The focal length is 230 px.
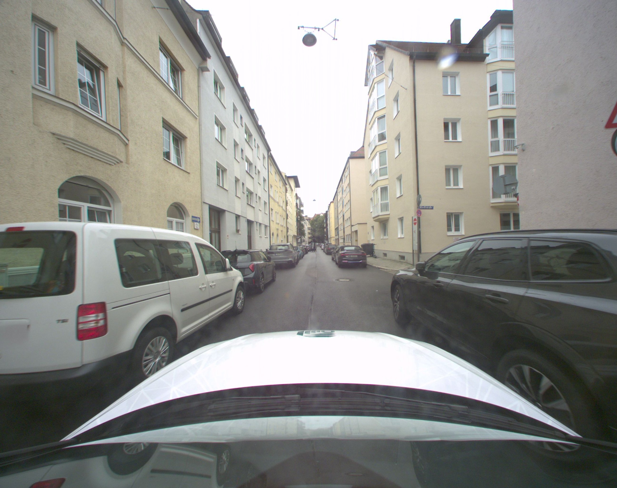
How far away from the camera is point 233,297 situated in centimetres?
493

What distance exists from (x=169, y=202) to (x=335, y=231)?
59965 mm

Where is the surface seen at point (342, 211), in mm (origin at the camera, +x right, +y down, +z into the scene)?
(6256, -6330, 47891)

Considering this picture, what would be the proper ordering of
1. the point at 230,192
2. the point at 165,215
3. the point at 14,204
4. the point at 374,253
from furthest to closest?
the point at 374,253 > the point at 230,192 > the point at 165,215 > the point at 14,204

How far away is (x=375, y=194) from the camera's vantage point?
63.5 feet

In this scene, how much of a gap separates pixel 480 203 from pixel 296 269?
11.8 metres

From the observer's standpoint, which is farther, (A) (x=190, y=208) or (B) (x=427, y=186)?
(B) (x=427, y=186)

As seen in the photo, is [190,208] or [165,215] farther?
[190,208]

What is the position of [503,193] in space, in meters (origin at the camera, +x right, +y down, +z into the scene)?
(5.77, -1.46, 6.99)

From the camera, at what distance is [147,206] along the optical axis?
26.9 feet

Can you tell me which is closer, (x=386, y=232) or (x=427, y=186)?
(x=427, y=186)

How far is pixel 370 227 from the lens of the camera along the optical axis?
24339 millimetres

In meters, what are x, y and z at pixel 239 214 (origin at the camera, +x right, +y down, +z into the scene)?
(-5.64, -2.14, 17.68)

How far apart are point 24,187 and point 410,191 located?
15092mm

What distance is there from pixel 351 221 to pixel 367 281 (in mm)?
27898

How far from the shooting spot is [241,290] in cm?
540

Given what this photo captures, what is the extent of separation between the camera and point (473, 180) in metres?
13.8

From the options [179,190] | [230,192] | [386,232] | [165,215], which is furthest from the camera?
[386,232]

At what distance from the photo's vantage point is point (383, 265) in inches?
550

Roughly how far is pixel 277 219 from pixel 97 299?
33.6 metres

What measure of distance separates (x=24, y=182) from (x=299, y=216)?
226 ft

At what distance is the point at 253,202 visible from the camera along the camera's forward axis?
2229cm

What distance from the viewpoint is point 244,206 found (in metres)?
19.1
